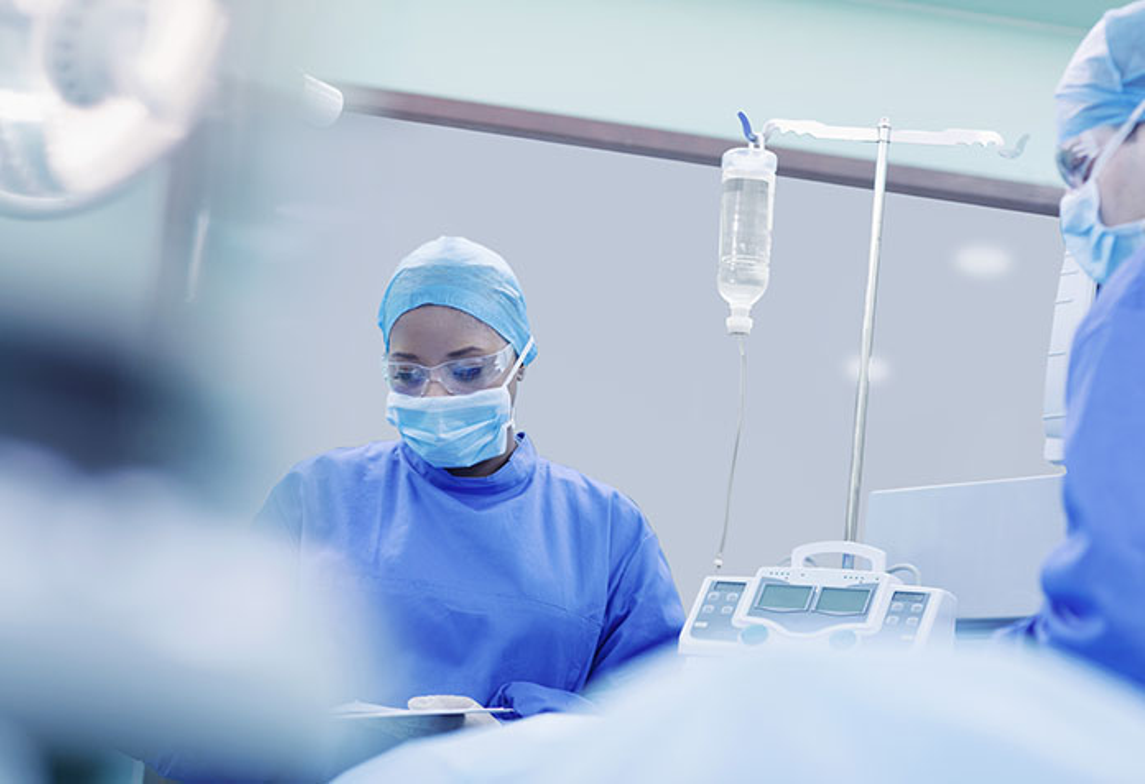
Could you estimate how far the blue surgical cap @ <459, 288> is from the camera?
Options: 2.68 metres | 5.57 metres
2.68 metres

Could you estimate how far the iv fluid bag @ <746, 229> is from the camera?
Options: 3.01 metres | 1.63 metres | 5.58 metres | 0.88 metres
3.01 metres

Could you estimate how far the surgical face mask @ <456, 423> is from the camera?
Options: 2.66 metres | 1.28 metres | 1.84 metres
2.66 metres

